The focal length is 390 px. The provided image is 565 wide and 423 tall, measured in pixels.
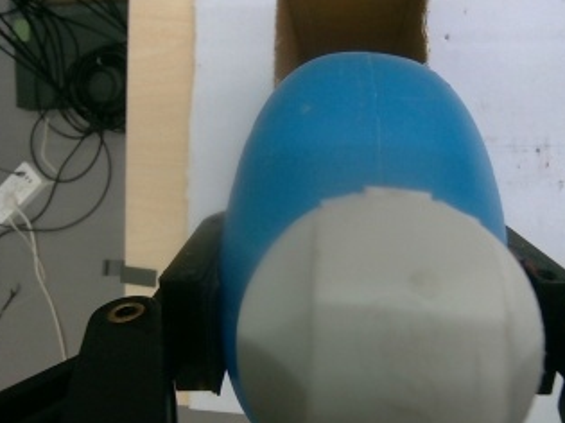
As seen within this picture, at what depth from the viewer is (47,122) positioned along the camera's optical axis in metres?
1.358

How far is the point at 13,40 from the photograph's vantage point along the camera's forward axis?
4.458 ft

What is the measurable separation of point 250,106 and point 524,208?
0.317 meters

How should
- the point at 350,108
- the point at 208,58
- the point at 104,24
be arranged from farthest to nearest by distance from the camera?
1. the point at 104,24
2. the point at 208,58
3. the point at 350,108

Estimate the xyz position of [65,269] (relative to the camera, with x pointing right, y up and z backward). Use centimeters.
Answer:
(-73.8, -20.0, -138.1)

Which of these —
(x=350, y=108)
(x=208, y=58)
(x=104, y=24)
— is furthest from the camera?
(x=104, y=24)

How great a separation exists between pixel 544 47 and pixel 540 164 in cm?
12.3

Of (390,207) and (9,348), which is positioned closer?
(390,207)

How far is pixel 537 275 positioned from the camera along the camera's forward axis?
0.073m

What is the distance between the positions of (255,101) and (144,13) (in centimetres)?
16.4

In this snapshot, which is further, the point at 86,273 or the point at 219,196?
the point at 86,273

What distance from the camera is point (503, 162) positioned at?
400mm

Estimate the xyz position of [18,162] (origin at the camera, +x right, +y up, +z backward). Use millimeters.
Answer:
(-902, 170, -1398)

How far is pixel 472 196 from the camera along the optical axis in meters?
0.070

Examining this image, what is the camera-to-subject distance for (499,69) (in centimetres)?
39.9

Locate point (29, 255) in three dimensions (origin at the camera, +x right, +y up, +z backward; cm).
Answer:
(-86.2, -15.1, -139.0)

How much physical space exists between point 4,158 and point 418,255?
5.506 feet

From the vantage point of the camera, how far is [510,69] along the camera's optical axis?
0.397 metres

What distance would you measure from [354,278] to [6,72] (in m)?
1.700

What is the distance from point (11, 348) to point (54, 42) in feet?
3.499

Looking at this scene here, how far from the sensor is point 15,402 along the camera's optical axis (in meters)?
0.065

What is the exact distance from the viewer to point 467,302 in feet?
0.169

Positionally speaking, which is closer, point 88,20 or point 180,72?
point 180,72
